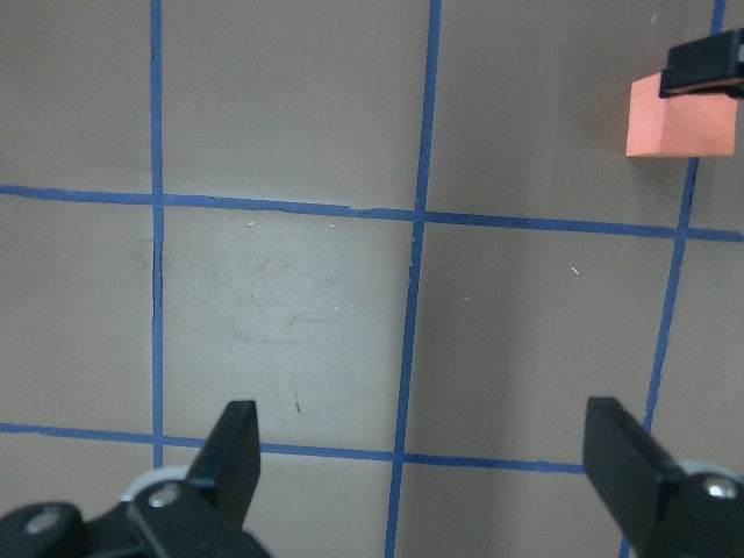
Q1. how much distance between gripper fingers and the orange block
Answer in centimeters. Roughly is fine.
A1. 38 cm

